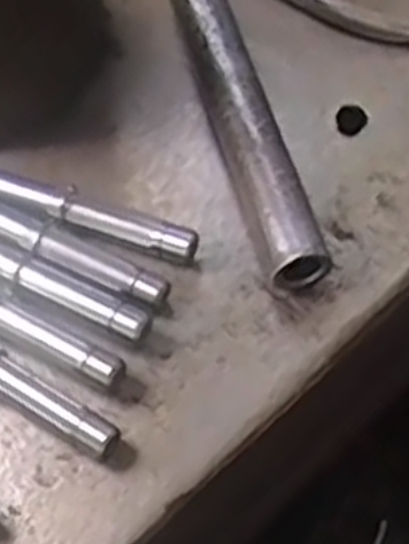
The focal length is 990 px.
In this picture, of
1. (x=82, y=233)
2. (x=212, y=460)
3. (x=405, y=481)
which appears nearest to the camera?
(x=212, y=460)

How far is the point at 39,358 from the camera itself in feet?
1.070

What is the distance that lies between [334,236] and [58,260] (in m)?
0.100

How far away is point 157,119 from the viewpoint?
0.388 m

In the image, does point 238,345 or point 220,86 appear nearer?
point 238,345

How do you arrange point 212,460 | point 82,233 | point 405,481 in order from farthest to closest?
point 405,481 → point 82,233 → point 212,460

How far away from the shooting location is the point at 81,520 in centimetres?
29.9

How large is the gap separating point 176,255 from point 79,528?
10.0 centimetres

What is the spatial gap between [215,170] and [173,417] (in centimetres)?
9.9

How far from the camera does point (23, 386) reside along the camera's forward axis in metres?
0.315

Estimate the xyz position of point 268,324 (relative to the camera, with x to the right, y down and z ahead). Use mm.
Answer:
(22, 18, 338)

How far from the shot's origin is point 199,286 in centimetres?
34.7

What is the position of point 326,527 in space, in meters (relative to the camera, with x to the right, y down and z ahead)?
(0.093, 0.194, 0.735)

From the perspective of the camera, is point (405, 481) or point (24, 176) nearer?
point (24, 176)

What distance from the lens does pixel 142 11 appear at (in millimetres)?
418

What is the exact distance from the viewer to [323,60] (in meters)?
0.408

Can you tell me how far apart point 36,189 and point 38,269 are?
0.110 feet

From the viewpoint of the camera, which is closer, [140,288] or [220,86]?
[140,288]

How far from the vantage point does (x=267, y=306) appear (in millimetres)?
342

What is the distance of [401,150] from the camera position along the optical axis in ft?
1.248

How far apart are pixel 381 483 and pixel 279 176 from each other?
458 millimetres

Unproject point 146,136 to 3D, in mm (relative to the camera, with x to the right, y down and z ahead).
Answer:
(-22, -51, 385)

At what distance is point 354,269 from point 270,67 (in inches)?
3.90
